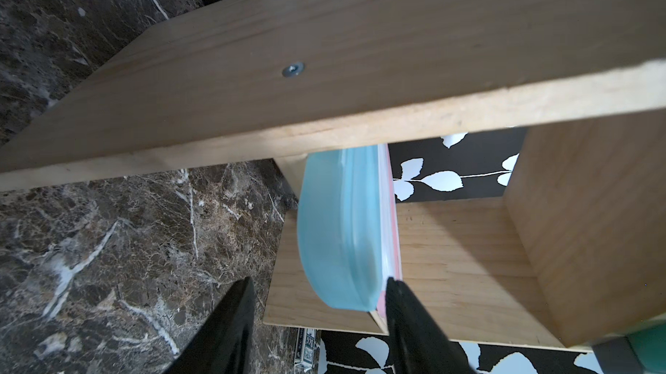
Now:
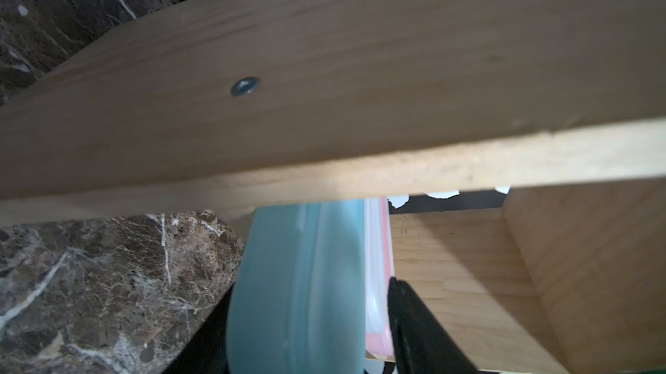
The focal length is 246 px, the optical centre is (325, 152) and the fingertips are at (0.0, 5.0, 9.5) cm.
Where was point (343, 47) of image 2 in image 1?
[368, 40]
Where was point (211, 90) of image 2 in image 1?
[265, 74]
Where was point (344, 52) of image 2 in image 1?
[369, 44]
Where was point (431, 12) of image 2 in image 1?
[435, 13]
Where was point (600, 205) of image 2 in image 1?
[588, 185]
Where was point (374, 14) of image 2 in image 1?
[390, 14]
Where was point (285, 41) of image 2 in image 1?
[320, 36]
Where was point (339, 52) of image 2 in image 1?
[365, 43]
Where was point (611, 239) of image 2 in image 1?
[597, 215]
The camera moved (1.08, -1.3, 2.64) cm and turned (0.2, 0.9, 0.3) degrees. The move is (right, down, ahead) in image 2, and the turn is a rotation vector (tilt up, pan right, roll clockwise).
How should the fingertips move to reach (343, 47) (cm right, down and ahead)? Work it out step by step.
Match in image 1: (368, 40)
Lens distortion: small
With the camera's turn undone = (368, 40) rotated by (-0.2, -0.9, -0.3) degrees = (363, 41)
Parallax in x = 363 - 343 = 20 px
Pixels from centre = 363 - 325 = 38 px
Depth = (focal length × move right - pixels from centre × move ahead) / parallax = (246 × 1.08 - 38 × 2.64) / 20 = (265.68 - 100.32) / 20 = 165.36 / 20 = 8.3 cm
Right of the camera ≈ 0.6 cm
Down from the camera ≈ -3.3 cm
From the fingertips = (right, down, depth) - fingertips = (0.6, -3.3, 8.3) - (0.0, 5.0, 9.5) = (0.6, -8.3, -1.2) cm
Between the fingers? no
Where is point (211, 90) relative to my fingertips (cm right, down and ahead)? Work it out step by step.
Match in image 1: (265, 74)
Lens distortion: small
With the camera's turn undone = (265, 74) rotated by (-0.2, -0.9, -0.3) degrees = (261, 75)
Parallax in x = 261 - 211 = 50 px
Pixels from centre = 261 - 325 = -64 px
Depth = (focal length × move right - pixels from centre × move ahead) / parallax = (246 × 1.08 - (-64) × 2.64) / 50 = (265.68 - (-168.96)) / 50 = 434.64 / 50 = 8.7 cm
Right of the camera = (x - centre x) × depth / focal length = (211 - 325) × 8.7 / 246 = -4.0 cm
Down from the camera = (y - centre y) × depth / focal length = (90 - 152) × 8.7 / 246 = -2.2 cm
From the fingertips = (right, down, depth) - fingertips = (-4.0, -2.2, 8.7) - (0.0, 5.0, 9.5) = (-4.0, -7.2, -0.8) cm
Between the fingers? no
